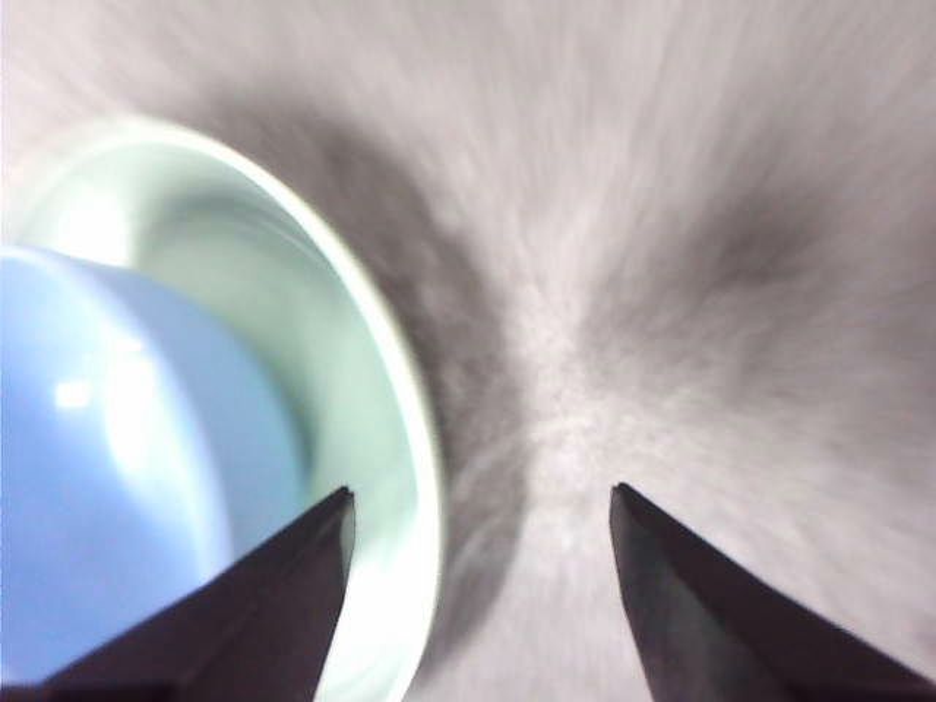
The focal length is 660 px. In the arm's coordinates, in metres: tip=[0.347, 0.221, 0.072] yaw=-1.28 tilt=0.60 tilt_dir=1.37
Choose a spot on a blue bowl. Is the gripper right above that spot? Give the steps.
Blue bowl: pixel (119, 468)
Spot straight below the gripper: (574, 456)
Error right in the image ≈ -0.142 m
Error up in the image ≈ -0.019 m
Image right, in the arm's axes = (cos(yaw), sin(yaw)) = (cos(-1.28), sin(-1.28)) = (0.287, -0.958)
Image up, in the arm's axes = (-sin(yaw), cos(yaw)) = (0.958, 0.287)
Move = error right * image right + error up * image up = -0.142 * (0.287, -0.958) + (-0.019) * (0.958, 0.287) = (-0.059, 0.131) m
Goal = tip + move = (0.347, 0.221) + (-0.059, 0.131) = (0.288, 0.352) m
Length of the move = sqrt((-0.059)^2 + 0.131^2) = 0.144 m
Lined up (within 0.02 m)? 0.144 >= 0.02, so no
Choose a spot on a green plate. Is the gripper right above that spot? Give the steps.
Green plate: pixel (373, 397)
Spot straight below the gripper: (574, 456)
Error right in the image ≈ -0.048 m
Error up in the image ≈ 0.012 m
Image right, in the arm's axes = (cos(yaw), sin(yaw)) = (cos(-1.28), sin(-1.28)) = (0.287, -0.958)
Image up, in the arm's axes = (-sin(yaw), cos(yaw)) = (0.958, 0.287)
Move = error right * image right + error up * image up = -0.048 * (0.287, -0.958) + 0.012 * (0.958, 0.287) = (-0.002, 0.049) m
Goal = tip + move = (0.347, 0.221) + (-0.002, 0.049) = (0.345, 0.270) m
Length of the move = sqrt((-0.002)^2 + 0.049^2) = 0.049 m
Lined up (within 0.02 m)? 0.049 >= 0.02, so no
